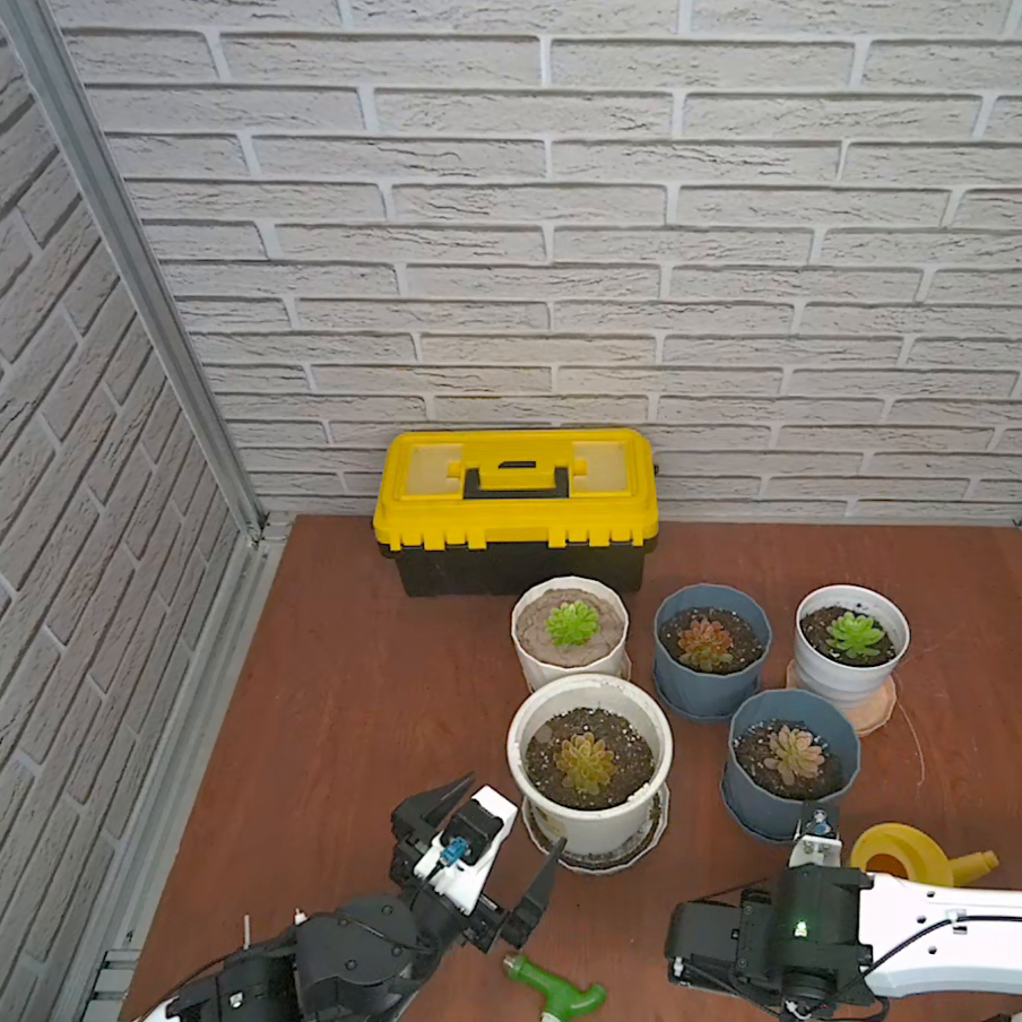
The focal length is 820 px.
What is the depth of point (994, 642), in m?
1.100
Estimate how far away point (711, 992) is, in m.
0.590
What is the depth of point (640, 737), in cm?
89.4
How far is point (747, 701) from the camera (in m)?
0.894
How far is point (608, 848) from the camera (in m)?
0.905
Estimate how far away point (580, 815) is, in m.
0.782
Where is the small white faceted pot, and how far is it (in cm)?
(561, 626), 94.9 cm
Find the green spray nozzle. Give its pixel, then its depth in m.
(563, 1003), 0.797 m
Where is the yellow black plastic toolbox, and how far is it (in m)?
(490, 522), 1.018 m
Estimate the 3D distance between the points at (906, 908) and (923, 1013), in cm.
39.0
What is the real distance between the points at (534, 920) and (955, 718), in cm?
64.8
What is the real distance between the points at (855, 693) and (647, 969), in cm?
39.1
